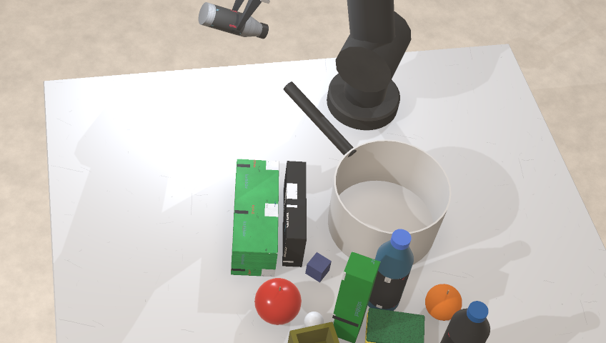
Along the camera's viewing axis, the box at (294, 214) is 1.5 m out.
From where the picture was taken, the pot at (381, 190) is about 1.7 m away.
Seen from the camera, point (73, 38) lies at a depth of 3.0 m.
The ball at (313, 319) sits 1.5 m from the camera.
The bottle at (230, 21) sits 1.8 m from the camera.
The picture puts point (385, 332) at a depth of 1.5 m.
The distance between the lens and point (418, 241) is 1.5 m.
In this photo, of point (420, 42) and point (418, 321), the more distant one is point (420, 42).
